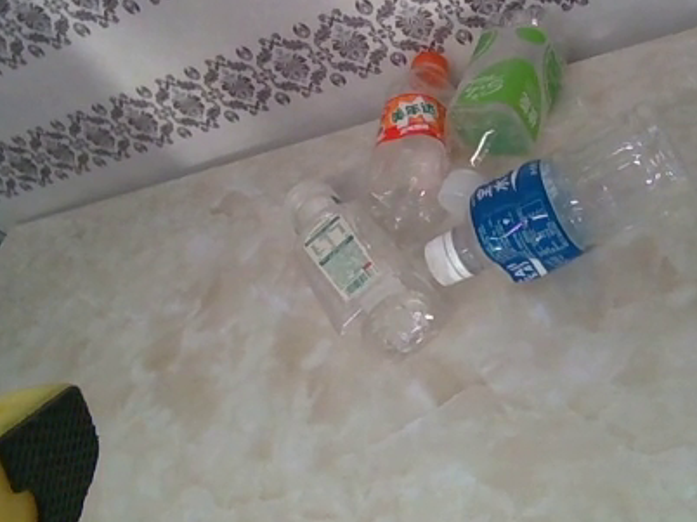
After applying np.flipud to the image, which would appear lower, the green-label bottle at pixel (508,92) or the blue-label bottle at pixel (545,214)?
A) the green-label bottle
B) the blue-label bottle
A
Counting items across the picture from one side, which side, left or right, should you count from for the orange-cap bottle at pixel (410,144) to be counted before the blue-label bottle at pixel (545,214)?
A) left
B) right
A
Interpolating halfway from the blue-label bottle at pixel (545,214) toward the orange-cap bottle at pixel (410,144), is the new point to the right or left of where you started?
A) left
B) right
A
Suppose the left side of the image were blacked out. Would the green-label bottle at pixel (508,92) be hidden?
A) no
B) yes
A
